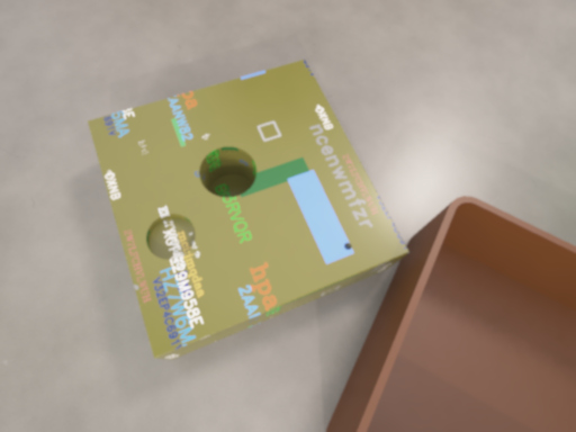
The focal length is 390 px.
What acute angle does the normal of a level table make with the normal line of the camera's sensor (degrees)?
22°
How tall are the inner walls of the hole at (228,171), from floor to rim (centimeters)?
4 cm
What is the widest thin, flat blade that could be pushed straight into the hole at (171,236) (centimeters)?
3 cm
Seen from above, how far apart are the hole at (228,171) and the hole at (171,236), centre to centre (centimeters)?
5 cm
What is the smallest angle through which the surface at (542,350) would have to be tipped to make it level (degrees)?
0°
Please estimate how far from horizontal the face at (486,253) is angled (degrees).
90°
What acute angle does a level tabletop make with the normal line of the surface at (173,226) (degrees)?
90°
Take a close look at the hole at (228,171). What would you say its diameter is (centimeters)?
4 cm
